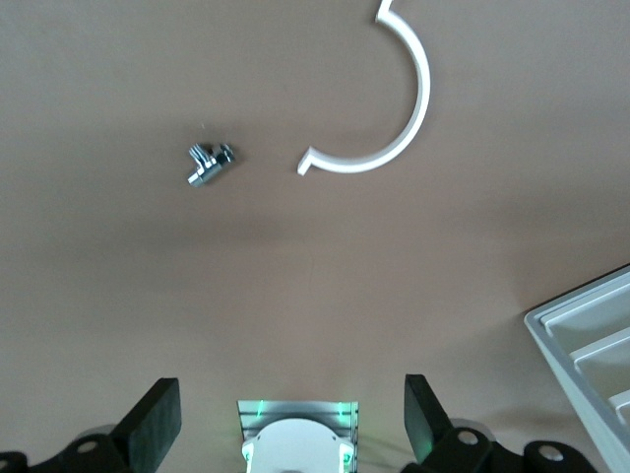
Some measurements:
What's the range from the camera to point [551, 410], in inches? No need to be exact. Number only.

24

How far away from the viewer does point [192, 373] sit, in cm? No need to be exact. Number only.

58

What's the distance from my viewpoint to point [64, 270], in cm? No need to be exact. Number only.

50

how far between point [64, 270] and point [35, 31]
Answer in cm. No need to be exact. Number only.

28

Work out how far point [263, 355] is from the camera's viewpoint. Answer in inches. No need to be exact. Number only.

22

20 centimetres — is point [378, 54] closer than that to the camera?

No.

